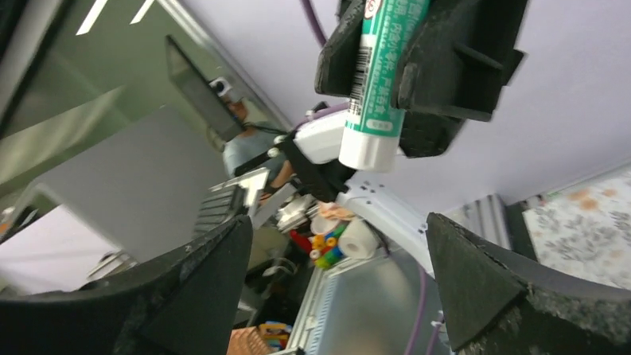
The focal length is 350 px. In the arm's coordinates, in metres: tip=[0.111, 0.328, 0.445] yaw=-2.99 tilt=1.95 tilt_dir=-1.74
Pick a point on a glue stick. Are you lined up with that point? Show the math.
Glue stick: at (397, 1)
Where the gripper would land if it went straight down: below the image
Gap right in the image: about 0.066 m
Gap up in the image: about -0.019 m (measured parallel to the ground, though from here the point appears above the landing spot)
Image right, in the arm's axes = (cos(yaw), sin(yaw)) = (cos(-2.99), sin(-2.99)) = (-0.989, -0.151)
Image up, in the arm's axes = (-sin(yaw), cos(yaw)) = (0.151, -0.989)
Move = gap right * image right + gap up * image up = 0.066 * (-0.989, -0.151) + (-0.019) * (0.151, -0.989) = (-0.068, 0.009) m
Goal = tip + move = (0.111, 0.328) + (-0.068, 0.009) = (0.043, 0.337) m
Length of the move = sqrt((-0.068)^2 + 0.009^2) = 0.069 m
Lined up (within 0.02 m)? 0.069 >= 0.02, so no
